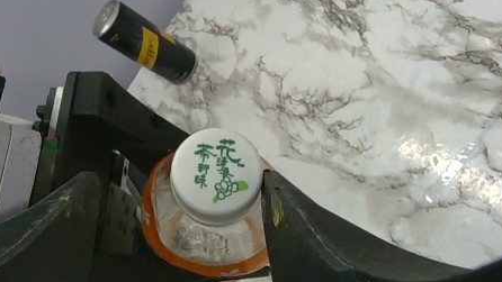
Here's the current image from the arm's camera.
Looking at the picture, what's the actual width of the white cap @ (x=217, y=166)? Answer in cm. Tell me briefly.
Measured across, the white cap @ (x=217, y=166) comes to 2.9cm.

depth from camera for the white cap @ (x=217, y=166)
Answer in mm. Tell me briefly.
Measured from the camera, the white cap @ (x=217, y=166) is 142mm away.

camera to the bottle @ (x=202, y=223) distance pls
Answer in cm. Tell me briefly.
The estimated depth of the bottle @ (x=202, y=223) from the camera is 14.6cm.

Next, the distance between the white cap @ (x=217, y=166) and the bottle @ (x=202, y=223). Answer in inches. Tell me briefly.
The distance from the white cap @ (x=217, y=166) to the bottle @ (x=202, y=223) is 0.8in.

